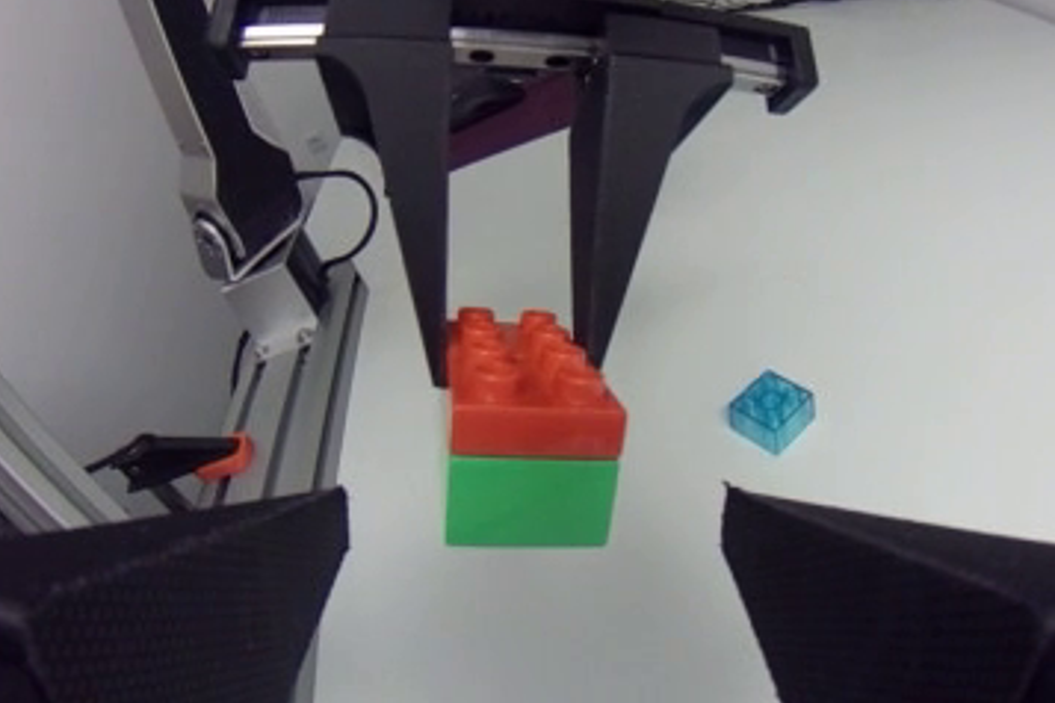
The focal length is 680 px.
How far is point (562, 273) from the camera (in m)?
0.508
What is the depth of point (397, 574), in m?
0.333
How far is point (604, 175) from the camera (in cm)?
14.7
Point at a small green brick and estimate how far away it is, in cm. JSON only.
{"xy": [521, 500], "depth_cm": 12.0}
